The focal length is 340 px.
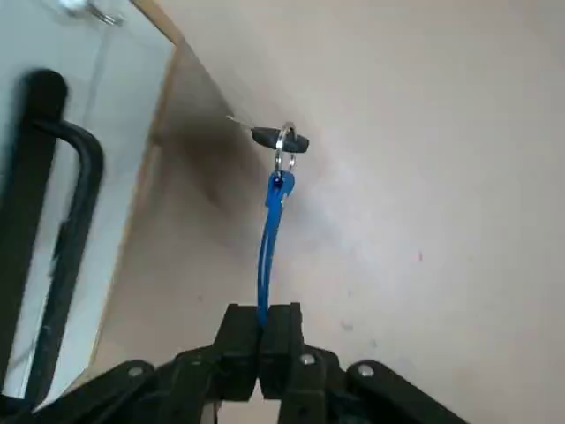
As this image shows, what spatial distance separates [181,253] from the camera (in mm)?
332

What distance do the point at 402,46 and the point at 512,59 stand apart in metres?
0.099

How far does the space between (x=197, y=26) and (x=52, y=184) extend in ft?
0.628

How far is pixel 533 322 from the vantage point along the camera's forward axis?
34.6 cm

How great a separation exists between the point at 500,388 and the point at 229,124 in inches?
15.32

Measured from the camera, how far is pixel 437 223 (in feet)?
1.074

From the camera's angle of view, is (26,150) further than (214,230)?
No

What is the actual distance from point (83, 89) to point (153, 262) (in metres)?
0.186

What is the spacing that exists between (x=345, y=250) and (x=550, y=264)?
0.204 meters

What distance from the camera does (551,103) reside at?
1.004 feet

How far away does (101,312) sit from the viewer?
0.332m

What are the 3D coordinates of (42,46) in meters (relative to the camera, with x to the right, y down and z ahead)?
(-0.109, -0.076, 0.152)

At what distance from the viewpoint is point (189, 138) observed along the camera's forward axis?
1.025 feet

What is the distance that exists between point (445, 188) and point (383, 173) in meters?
0.061

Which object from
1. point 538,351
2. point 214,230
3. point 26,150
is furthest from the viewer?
point 538,351

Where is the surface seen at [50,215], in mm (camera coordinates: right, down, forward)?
(-132, 0, 191)

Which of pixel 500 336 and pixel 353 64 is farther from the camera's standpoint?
pixel 500 336

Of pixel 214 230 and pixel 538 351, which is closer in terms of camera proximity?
pixel 214 230

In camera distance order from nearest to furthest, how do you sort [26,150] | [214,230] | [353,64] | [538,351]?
[26,150]
[353,64]
[214,230]
[538,351]

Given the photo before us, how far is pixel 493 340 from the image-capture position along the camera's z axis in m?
0.350

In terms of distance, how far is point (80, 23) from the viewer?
0.170 meters

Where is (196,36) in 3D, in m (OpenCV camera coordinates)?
(-0.078, -0.156, 0.296)

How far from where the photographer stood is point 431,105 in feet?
1.007
